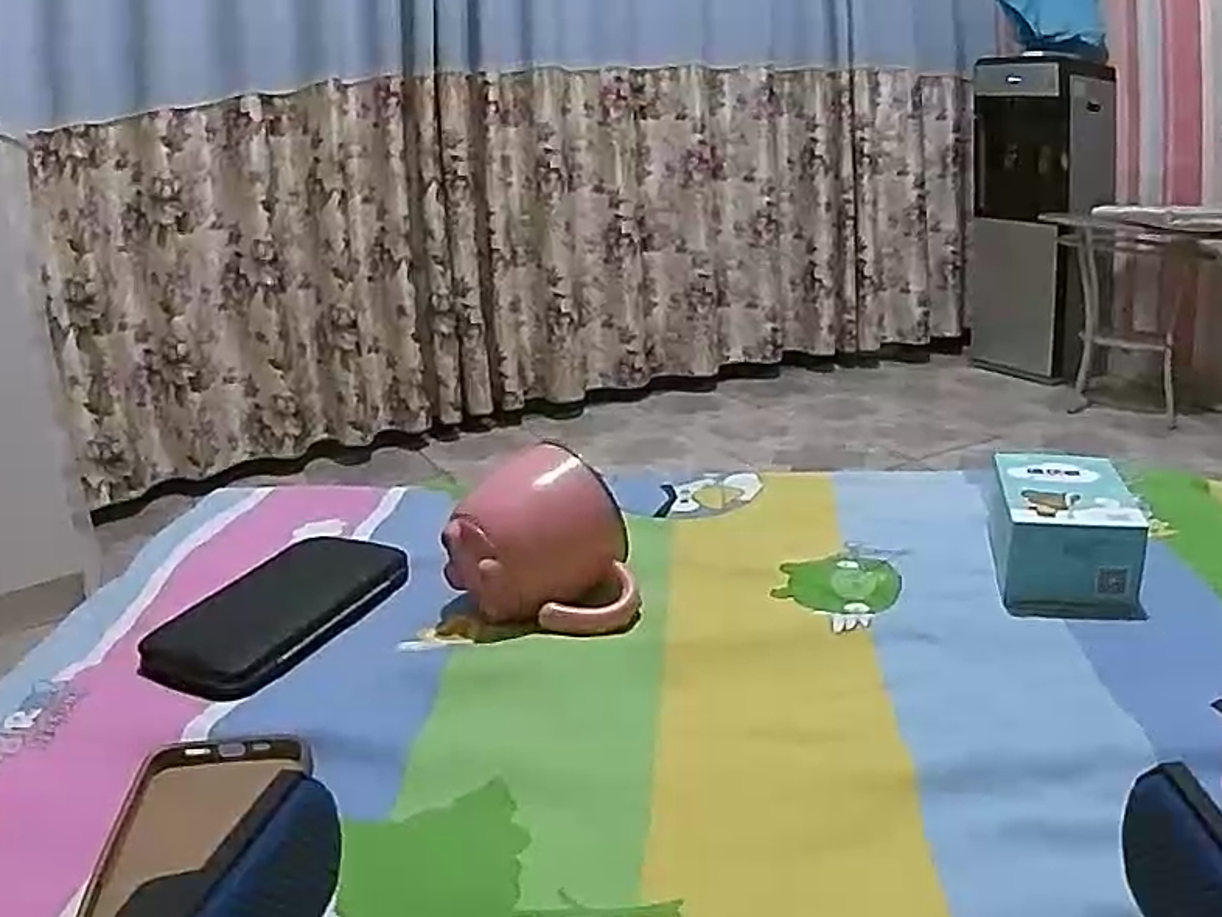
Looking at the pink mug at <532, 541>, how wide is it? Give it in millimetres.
roughly 88 mm
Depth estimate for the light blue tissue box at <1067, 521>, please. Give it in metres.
About 0.447 m from the camera.
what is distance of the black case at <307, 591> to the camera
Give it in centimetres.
It's roughly 47.0 cm from the lens.
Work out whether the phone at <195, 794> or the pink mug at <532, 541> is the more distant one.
The pink mug is further.
